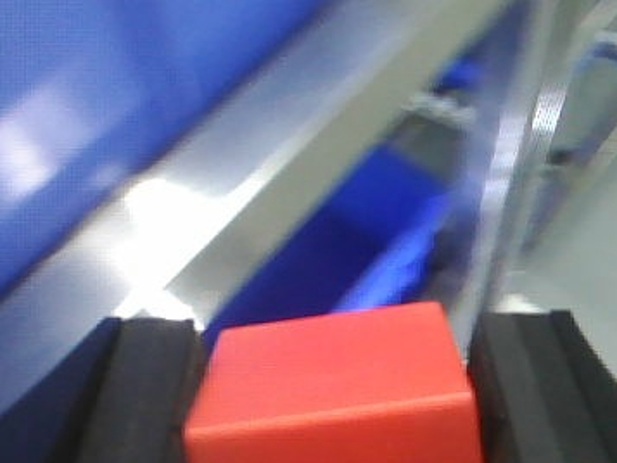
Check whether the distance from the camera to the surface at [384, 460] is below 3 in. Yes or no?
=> No.
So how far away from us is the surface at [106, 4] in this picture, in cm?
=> 27.8 cm.
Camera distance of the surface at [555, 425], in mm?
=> 96 mm.
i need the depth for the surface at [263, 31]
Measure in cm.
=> 35.2 cm.
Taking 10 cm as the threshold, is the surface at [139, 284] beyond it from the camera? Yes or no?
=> Yes.
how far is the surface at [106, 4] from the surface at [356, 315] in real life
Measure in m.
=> 0.185 m.
